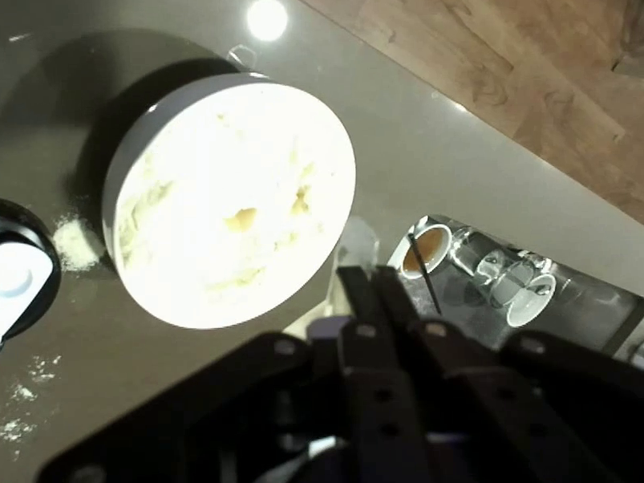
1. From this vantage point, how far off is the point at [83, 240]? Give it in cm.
37.1cm
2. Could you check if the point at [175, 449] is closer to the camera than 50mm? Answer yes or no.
no
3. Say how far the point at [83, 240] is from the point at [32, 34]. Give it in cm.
13.1cm
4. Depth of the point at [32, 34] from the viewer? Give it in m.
0.296m
